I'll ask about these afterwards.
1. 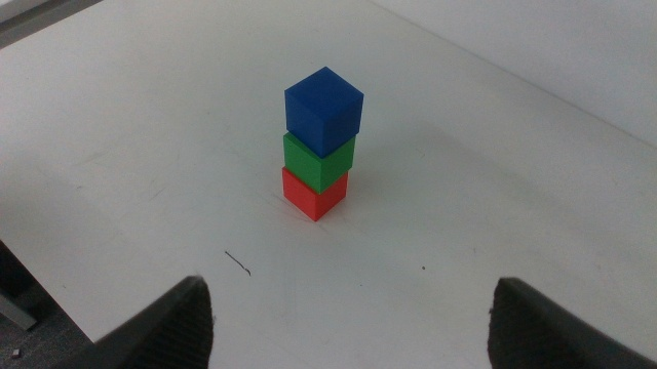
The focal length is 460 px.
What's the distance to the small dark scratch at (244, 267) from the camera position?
47.1 centimetres
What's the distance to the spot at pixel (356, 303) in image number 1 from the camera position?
45.4 centimetres
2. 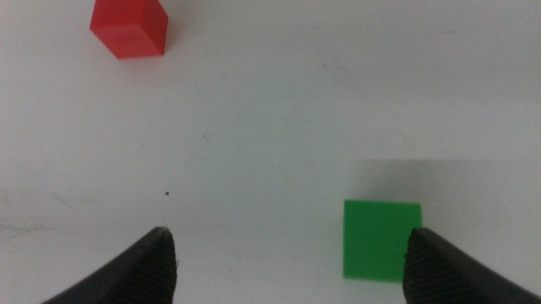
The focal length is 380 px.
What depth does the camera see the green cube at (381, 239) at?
25.5 centimetres
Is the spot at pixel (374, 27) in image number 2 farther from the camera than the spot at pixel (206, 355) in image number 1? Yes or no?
yes
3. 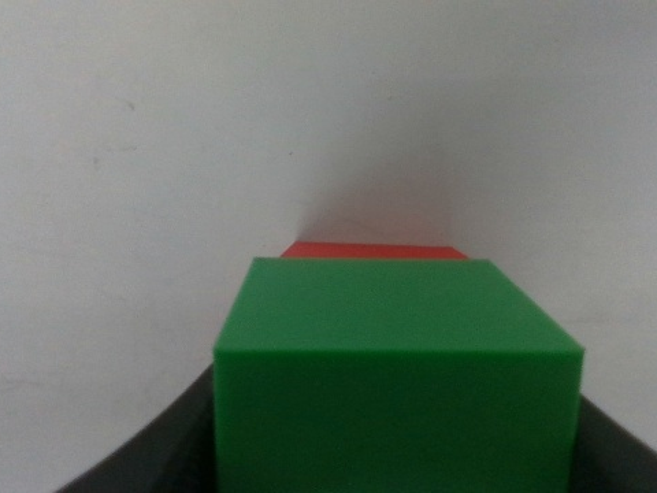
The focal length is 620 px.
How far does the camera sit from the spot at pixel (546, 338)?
10.4 centimetres
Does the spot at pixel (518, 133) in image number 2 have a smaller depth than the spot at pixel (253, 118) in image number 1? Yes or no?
yes
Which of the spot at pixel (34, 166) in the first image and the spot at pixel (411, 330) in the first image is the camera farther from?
the spot at pixel (34, 166) in the first image
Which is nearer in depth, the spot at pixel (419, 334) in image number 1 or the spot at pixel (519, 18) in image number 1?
the spot at pixel (419, 334) in image number 1
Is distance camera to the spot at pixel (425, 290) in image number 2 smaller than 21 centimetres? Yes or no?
yes
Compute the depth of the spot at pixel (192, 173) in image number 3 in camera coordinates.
19.1 centimetres
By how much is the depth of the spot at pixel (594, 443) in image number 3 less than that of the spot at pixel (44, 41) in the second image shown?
31.7 centimetres
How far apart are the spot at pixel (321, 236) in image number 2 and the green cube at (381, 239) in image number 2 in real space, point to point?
6.3 centimetres
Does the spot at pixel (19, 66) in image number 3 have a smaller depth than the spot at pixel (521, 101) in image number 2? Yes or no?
yes
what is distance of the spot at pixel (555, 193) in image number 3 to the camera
18.9 centimetres
